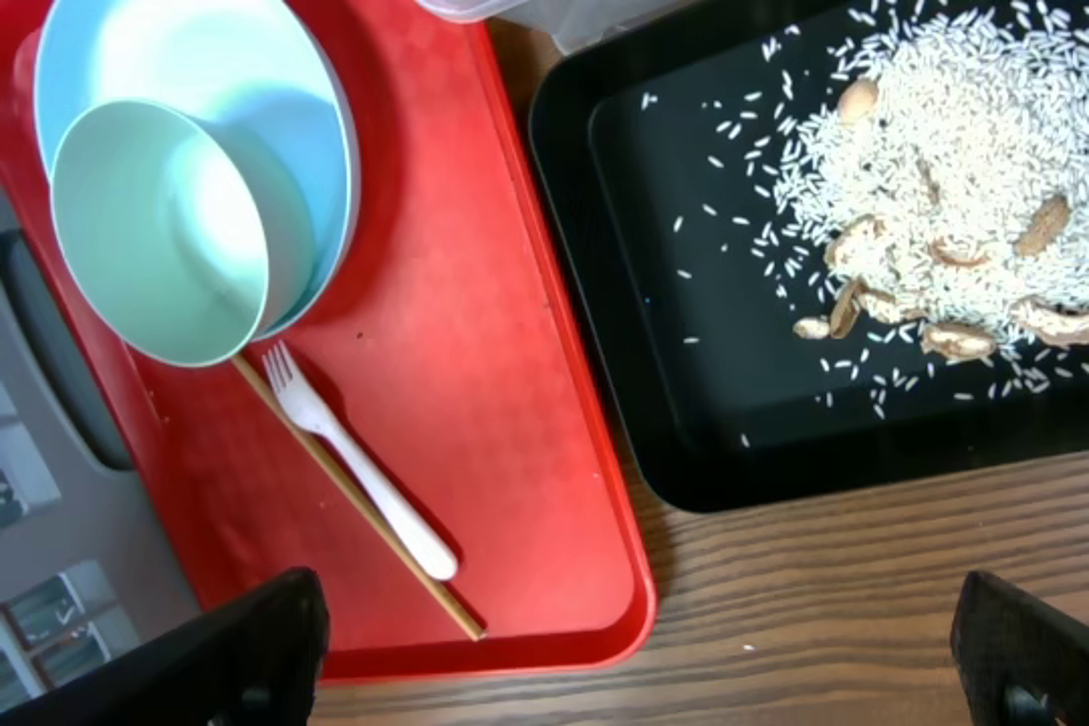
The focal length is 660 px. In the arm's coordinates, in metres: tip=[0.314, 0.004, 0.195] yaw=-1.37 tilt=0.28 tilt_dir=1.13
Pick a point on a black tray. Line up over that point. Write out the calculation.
Black tray: at (733, 390)
Where the gripper would land: (746, 325)
Error right in the picture ≈ -0.005 m
Error up in the picture ≈ -0.031 m
Picture right, in the arm's axes = (cos(yaw), sin(yaw)) = (cos(-1.37), sin(-1.37)) = (0.199, -0.980)
Picture up, in the arm's axes = (-sin(yaw), cos(yaw)) = (0.980, 0.199)
Move = error right * picture right + error up * picture up = -0.005 * (0.199, -0.980) + (-0.031) * (0.980, 0.199) = (-0.031, -0.001) m
New position = tip + move = (0.314, 0.004) + (-0.031, -0.001) = (0.283, 0.003) m
Distance to move = sqrt((-0.031)^2 + (-0.001)^2) = 0.031 m
Lined up already (within 0.02 m)? 0.031 >= 0.02, so no
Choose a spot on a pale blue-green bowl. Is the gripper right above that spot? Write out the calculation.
Pale blue-green bowl: at (182, 214)
Where the gripper would land: (746, 325)
Error right in the picture ≈ -0.295 m
Error up in the picture ≈ 0.042 m
Picture right, in the arm's axes = (cos(yaw), sin(yaw)) = (cos(-1.37), sin(-1.37)) = (0.199, -0.980)
Picture up, in the arm's axes = (-sin(yaw), cos(yaw)) = (0.980, 0.199)
Move = error right * picture right + error up * picture up = -0.295 * (0.199, -0.980) + 0.042 * (0.980, 0.199) = (-0.018, 0.297) m
New position = tip + move = (0.314, 0.004) + (-0.018, 0.297) = (0.296, 0.301) m
Distance to move = sqrt((-0.018)^2 + 0.297^2) = 0.298 m
Lined up (within 0.02 m)? 0.298 >= 0.02, so no
